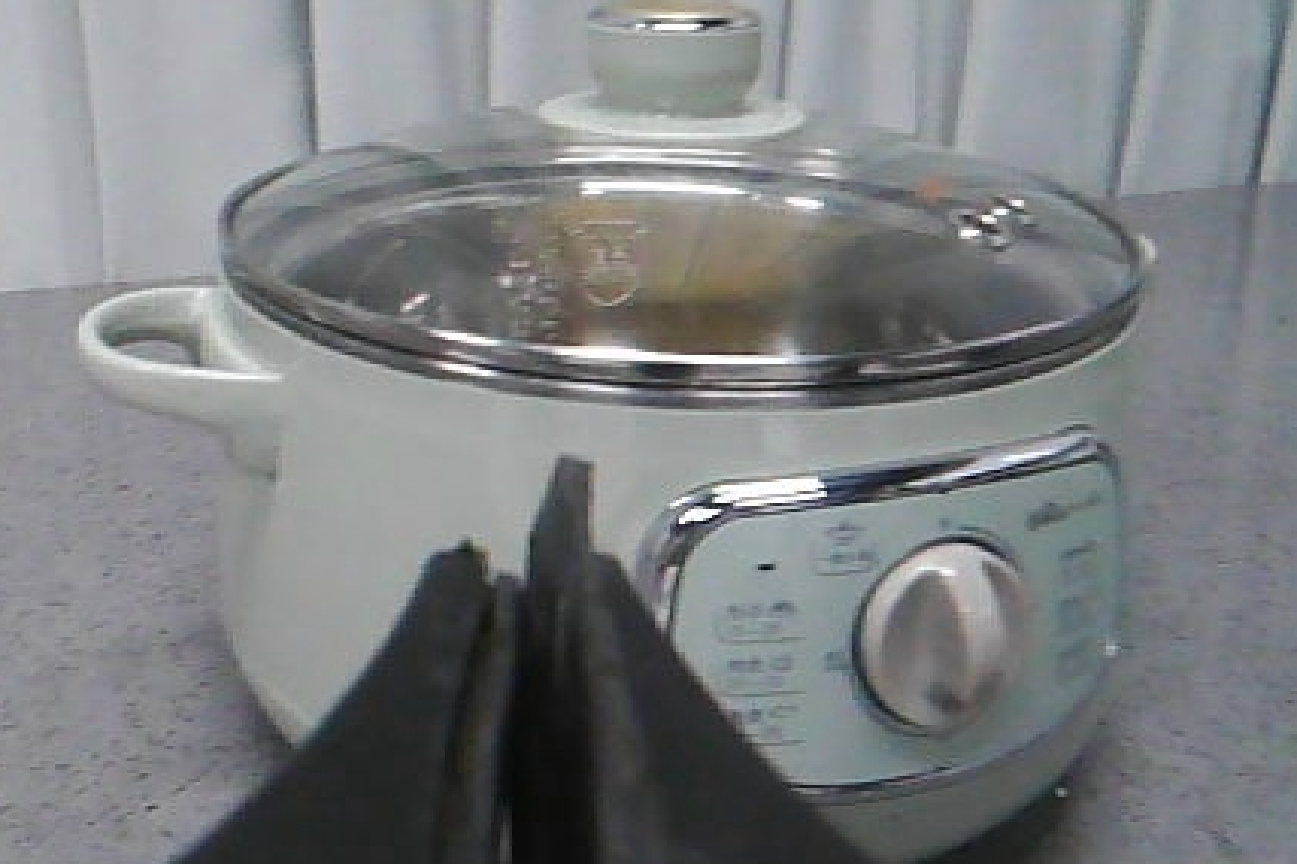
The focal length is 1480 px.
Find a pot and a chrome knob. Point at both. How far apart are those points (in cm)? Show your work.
Pot: pixel (837, 583), depth ≈ 29.6 cm
Chrome knob: pixel (946, 619), depth ≈ 29.8 cm
Difference in the image plane ≈ 2.3 cm
Depth difference = 29.8 - 29.6 = 0.2 cm
Total distance = √(difference in the image plane² + depth difference²) = √(2.3² + 0.2²) = 2.3 cm
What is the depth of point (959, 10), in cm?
90.0
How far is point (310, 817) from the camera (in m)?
0.078
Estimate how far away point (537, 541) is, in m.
0.130
